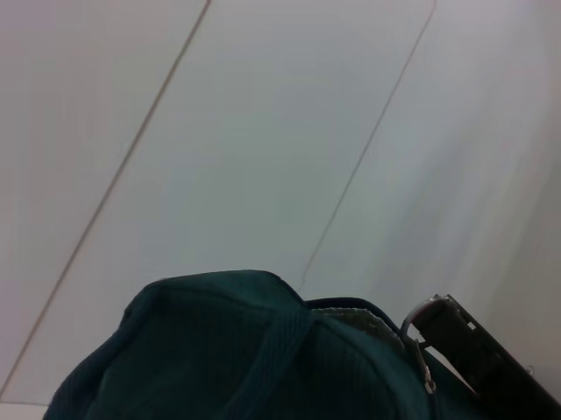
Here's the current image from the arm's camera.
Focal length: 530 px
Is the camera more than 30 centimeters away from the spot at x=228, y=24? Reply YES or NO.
YES
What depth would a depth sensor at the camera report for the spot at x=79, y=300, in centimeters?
About 50.1 centimeters
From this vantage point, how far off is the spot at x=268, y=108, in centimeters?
About 60.4 centimeters
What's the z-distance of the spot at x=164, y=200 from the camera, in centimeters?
About 53.6 centimeters
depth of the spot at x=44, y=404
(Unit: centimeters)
About 51.2 centimeters
